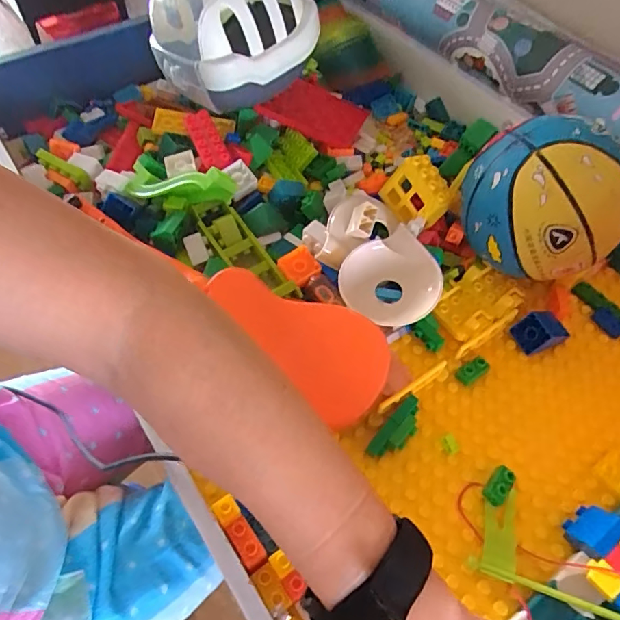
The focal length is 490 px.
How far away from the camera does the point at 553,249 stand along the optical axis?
409 millimetres

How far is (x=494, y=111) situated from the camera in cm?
62.4

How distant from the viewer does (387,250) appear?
480 mm

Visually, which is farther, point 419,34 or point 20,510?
point 419,34

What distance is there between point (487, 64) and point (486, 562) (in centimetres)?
53.0

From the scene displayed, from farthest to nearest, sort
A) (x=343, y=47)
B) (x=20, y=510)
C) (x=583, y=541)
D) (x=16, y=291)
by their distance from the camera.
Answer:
(x=343, y=47)
(x=20, y=510)
(x=583, y=541)
(x=16, y=291)

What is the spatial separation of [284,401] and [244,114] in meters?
0.49

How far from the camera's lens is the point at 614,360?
471 millimetres

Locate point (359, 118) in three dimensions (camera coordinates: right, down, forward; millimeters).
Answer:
(70, -269, 686)

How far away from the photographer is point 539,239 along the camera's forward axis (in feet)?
1.34

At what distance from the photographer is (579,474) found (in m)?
0.41

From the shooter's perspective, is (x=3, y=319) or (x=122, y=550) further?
(x=122, y=550)

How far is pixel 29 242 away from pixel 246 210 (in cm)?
37.3

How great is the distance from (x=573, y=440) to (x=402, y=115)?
479 mm

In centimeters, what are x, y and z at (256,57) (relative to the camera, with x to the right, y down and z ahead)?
(-5.9, -27.8, 53.7)

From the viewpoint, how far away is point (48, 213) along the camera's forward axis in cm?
21.5

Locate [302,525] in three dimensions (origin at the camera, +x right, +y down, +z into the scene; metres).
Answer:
(-0.004, 0.096, 0.218)

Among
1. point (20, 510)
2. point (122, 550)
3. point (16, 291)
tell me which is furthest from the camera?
point (122, 550)

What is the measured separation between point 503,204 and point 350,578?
32.7 centimetres

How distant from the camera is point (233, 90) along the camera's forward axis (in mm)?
538

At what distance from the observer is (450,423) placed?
436 millimetres

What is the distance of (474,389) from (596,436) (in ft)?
0.35

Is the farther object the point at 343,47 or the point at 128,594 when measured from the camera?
the point at 343,47
